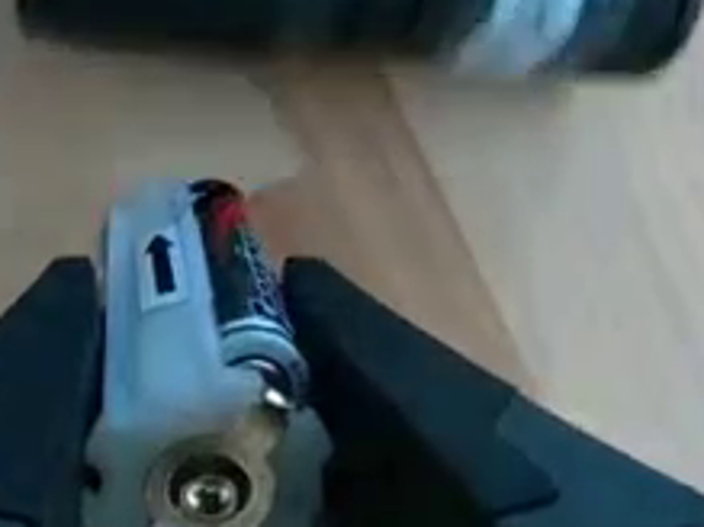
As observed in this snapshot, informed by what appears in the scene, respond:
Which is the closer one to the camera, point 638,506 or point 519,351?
point 638,506

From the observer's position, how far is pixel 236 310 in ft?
0.303

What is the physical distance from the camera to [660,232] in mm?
182

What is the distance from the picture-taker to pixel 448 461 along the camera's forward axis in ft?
0.231

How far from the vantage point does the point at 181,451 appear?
3.25 inches

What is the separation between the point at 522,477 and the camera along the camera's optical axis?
0.227 ft

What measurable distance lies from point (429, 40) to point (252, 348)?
0.234 feet

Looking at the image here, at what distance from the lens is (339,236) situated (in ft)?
0.536

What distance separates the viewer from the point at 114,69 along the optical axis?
0.152 m

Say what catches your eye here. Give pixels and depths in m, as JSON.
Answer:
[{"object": "silver battery", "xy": [184, 332], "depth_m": 0.089}]

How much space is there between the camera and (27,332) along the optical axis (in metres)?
0.083

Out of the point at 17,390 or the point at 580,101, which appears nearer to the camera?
the point at 17,390

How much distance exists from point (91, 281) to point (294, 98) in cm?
7.1

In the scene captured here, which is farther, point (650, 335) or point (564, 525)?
point (650, 335)

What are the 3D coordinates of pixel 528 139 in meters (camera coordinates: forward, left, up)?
(0.174, -0.027, 0.020)

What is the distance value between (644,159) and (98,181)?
88mm

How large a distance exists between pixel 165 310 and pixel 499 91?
0.311 feet

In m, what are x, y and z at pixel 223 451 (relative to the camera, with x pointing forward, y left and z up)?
(0.083, 0.010, -0.015)
